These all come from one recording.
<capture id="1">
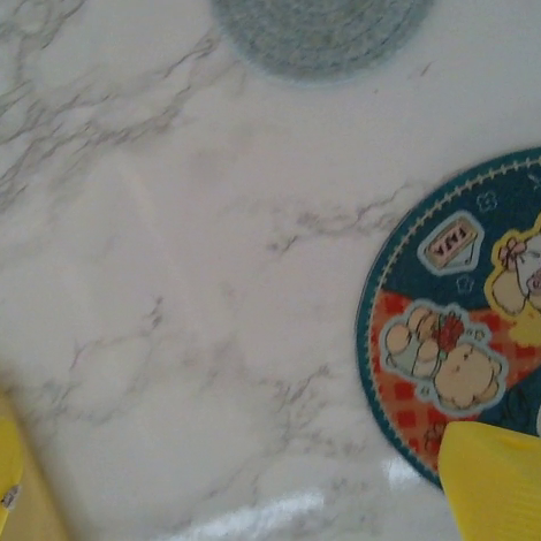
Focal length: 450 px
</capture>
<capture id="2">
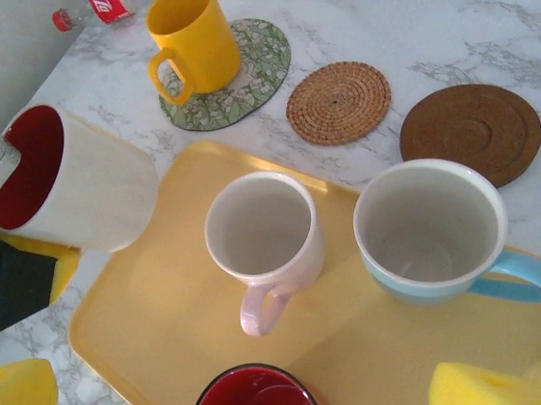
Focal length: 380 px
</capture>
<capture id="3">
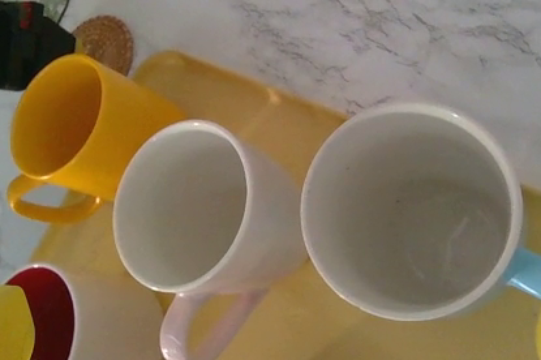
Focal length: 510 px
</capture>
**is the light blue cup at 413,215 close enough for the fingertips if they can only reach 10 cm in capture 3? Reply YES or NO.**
NO

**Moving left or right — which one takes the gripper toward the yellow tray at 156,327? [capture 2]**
left

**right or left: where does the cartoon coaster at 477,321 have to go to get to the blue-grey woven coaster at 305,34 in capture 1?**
left

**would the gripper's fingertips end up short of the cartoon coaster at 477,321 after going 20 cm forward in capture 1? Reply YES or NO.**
NO

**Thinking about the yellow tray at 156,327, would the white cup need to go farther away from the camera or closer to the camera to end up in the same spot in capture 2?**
farther

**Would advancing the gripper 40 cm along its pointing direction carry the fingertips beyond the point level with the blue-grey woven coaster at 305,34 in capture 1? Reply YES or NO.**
YES

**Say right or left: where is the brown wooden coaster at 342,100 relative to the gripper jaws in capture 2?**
right

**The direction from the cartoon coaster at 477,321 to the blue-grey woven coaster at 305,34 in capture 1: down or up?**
up

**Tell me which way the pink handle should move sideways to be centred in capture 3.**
right

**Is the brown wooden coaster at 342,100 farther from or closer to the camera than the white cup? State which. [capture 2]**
farther

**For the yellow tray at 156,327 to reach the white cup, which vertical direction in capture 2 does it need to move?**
up

